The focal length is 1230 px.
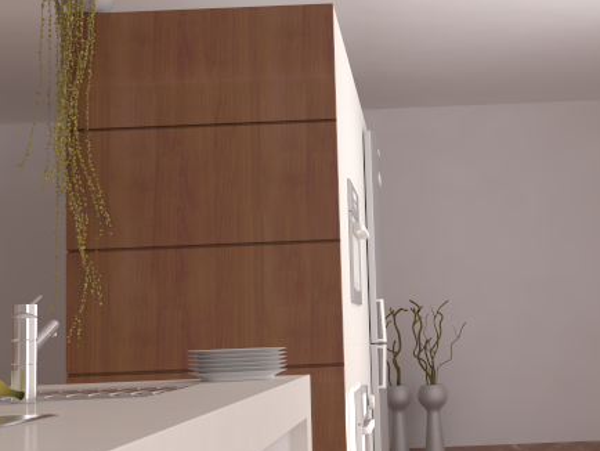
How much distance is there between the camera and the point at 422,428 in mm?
8601

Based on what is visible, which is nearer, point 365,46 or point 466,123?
point 365,46

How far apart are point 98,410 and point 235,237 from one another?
2209mm

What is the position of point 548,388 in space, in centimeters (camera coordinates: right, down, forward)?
(173, 114, 853)

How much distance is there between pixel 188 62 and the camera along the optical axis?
4.13 metres

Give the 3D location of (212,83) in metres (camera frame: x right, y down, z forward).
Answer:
(-0.29, -0.47, 4.11)

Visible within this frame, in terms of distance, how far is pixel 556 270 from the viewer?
859 centimetres

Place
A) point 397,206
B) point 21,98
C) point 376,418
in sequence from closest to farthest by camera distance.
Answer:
point 376,418, point 21,98, point 397,206

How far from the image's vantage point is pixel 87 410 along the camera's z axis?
1.88 metres

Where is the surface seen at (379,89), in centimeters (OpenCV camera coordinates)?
(53, -90, 810)

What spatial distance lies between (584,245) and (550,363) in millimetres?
860

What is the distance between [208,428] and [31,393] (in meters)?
0.65

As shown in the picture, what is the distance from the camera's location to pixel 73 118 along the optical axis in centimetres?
407

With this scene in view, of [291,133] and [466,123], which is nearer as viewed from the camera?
[291,133]

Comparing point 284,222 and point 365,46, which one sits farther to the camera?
point 365,46

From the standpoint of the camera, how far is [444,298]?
866 cm

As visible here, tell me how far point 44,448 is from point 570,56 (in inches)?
252

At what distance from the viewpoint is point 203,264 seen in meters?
4.06

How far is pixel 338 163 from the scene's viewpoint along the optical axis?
406cm

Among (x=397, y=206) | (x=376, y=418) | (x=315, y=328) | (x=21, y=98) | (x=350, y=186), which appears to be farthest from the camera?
(x=397, y=206)

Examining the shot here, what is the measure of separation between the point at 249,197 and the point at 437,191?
4.80m

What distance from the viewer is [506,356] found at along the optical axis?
858 cm

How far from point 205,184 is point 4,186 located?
527 cm
